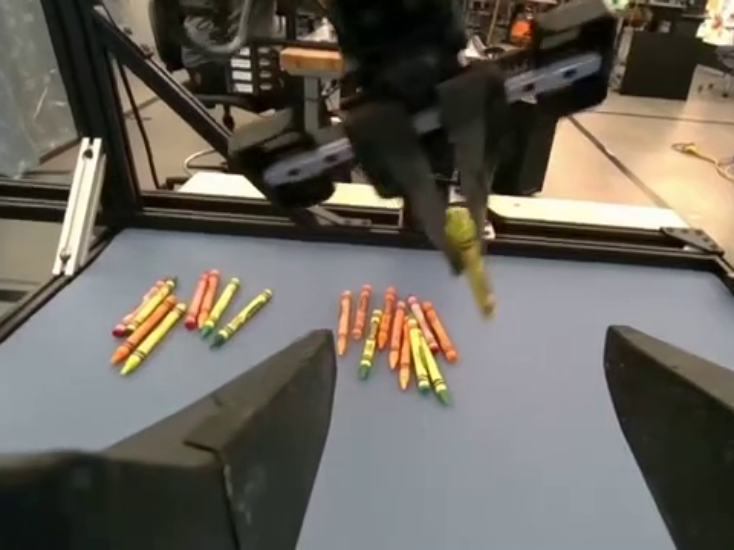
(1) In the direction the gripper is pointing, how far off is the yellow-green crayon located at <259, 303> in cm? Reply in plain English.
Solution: 33.7 centimetres.
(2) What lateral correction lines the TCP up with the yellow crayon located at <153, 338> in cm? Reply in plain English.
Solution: Around 23.8 centimetres to the left.
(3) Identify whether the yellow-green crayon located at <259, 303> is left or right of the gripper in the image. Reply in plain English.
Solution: From what I can see, left.
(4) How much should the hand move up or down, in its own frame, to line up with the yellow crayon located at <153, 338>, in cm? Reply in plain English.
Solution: For the arm to point straight at the yellow crayon located at <153, 338>, its up/down shift in the tool frame is 14.5 centimetres down.
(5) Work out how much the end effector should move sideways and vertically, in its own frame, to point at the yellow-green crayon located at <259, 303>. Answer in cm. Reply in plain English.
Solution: Move the gripper 16.7 centimetres to the left and 14.0 centimetres down.
